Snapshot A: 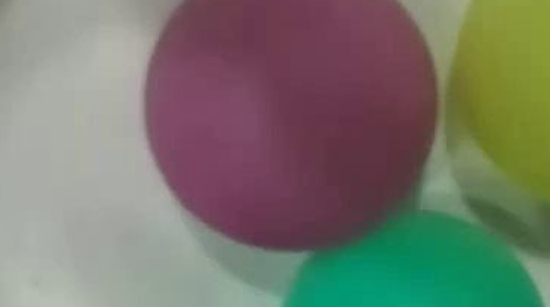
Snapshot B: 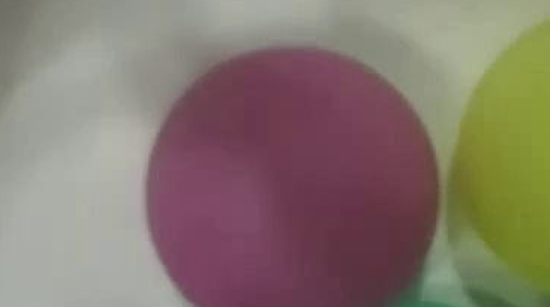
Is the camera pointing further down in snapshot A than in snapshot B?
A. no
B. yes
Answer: B
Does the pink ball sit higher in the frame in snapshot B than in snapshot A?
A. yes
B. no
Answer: B
